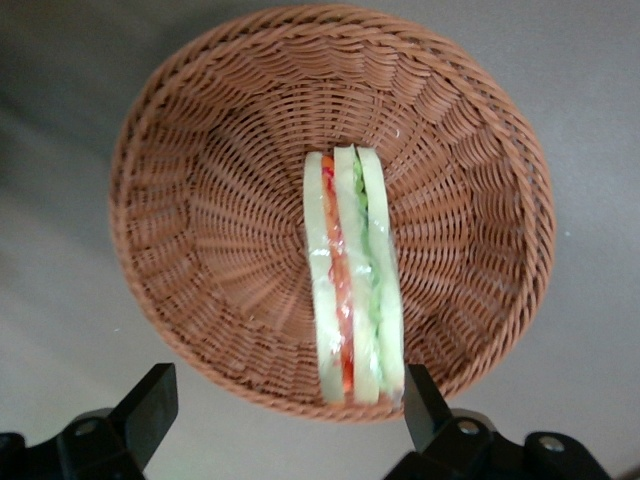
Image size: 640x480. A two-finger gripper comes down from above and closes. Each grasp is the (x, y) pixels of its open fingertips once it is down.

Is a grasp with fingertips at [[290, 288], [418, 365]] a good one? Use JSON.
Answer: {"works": true}

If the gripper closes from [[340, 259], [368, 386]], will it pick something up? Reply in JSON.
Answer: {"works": false, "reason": "slips"}

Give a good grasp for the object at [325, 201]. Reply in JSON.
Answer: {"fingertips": [[294, 276], [422, 316]]}

